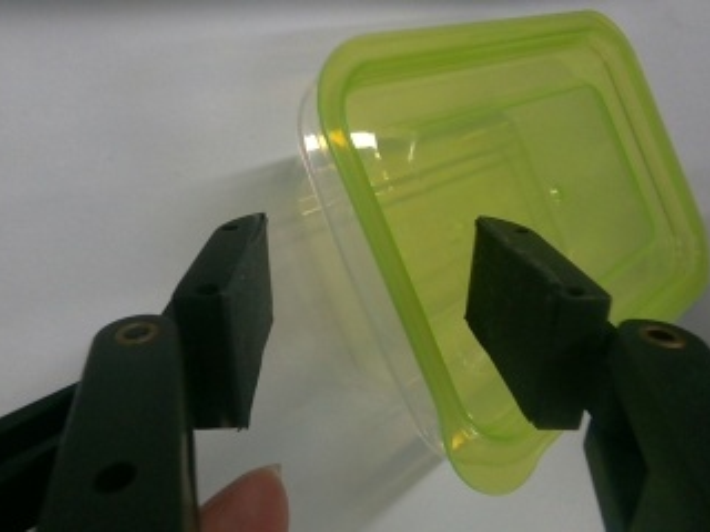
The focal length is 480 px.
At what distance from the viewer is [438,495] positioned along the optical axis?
162 mm

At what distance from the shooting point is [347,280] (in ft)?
0.53

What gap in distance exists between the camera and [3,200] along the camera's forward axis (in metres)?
0.11

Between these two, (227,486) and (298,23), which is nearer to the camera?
(227,486)

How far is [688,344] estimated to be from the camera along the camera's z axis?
0.07 meters

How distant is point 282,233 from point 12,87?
0.263ft

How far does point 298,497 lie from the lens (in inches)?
5.37

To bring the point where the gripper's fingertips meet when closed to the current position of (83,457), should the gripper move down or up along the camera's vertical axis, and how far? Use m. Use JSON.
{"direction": "down", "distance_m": 0.025}

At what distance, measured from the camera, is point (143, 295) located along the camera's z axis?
0.12m

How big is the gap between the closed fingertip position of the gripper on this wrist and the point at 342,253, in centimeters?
5.0

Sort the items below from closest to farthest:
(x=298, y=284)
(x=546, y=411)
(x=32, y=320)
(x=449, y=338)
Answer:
1. (x=546, y=411)
2. (x=32, y=320)
3. (x=298, y=284)
4. (x=449, y=338)

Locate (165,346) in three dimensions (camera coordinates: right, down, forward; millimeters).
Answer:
(-27, 12, 68)

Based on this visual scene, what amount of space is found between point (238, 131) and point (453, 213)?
85 millimetres

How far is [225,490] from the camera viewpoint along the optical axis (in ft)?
0.38

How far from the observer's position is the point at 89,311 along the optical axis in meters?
0.12

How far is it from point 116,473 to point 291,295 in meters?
0.10

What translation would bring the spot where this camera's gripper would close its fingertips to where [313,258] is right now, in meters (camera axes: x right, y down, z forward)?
(-0.015, 0.002, 0.048)

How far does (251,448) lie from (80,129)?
98 mm

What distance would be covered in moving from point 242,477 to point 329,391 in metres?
0.04

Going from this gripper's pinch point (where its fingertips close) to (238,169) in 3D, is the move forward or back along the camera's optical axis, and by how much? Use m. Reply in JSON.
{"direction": "forward", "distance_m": 0.040}

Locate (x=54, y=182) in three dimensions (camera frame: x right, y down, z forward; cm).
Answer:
(-7.6, -2.1, 11.9)

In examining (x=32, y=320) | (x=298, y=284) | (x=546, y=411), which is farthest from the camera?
(x=298, y=284)

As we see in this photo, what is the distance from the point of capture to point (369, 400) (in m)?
0.16

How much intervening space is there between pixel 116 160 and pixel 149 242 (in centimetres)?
2.4

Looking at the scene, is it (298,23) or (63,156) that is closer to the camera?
(63,156)

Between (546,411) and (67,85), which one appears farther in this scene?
(67,85)

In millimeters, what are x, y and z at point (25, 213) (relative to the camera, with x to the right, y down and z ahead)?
(-81, -13, 114)
